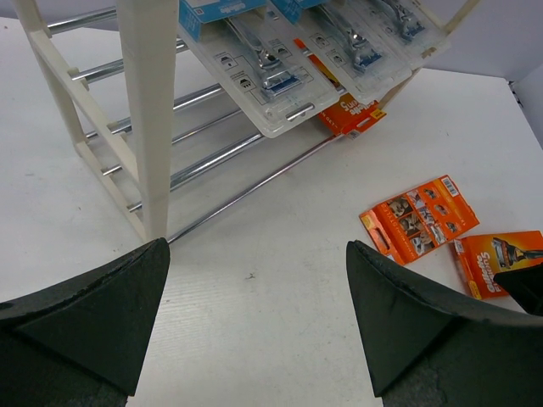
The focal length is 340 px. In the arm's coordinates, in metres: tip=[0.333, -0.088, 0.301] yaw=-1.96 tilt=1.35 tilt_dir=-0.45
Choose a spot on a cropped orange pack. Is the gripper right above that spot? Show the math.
Cropped orange pack: at (348, 118)
Where the gripper would land: (198, 322)
Error right in the picture ≈ 0.192 m
Error up in the picture ≈ 0.308 m
Picture right, in the arm's axes = (cos(yaw), sin(yaw)) = (cos(-1.96), sin(-1.96)) = (-0.379, -0.925)
Picture up, in the arm's axes = (-sin(yaw), cos(yaw)) = (0.925, -0.379)
Move = error right × picture right + error up × picture up = 0.192 × (-0.379, -0.925) + 0.308 × (0.925, -0.379) = (0.212, -0.294) m
New position = tip + move = (0.333, -0.088) + (0.212, -0.294) = (0.545, -0.382) m
Distance to move = √(0.212² + (-0.294)²) = 0.362 m
Lined up (within 0.02 m)? 0.362 ≥ 0.02, so no
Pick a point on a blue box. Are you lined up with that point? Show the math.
Blue box: at (197, 13)
Where the gripper would land: (198, 322)
Error right in the picture ≈ -0.048 m
Error up in the picture ≈ 0.232 m
Picture right, in the arm's axes = (cos(yaw), sin(yaw)) = (cos(-1.96), sin(-1.96)) = (-0.379, -0.925)
Picture up, in the arm's axes = (-sin(yaw), cos(yaw)) = (0.925, -0.379)
Move = error right × picture right + error up × picture up = -0.048 × (-0.379, -0.925) + 0.232 × (0.925, -0.379) = (0.233, -0.044) m
New position = tip + move = (0.333, -0.088) + (0.233, -0.044) = (0.566, -0.132) m
Distance to move = √(0.233² + (-0.044)²) = 0.237 m
Lined up (within 0.02 m)? 0.237 ≥ 0.02, so no
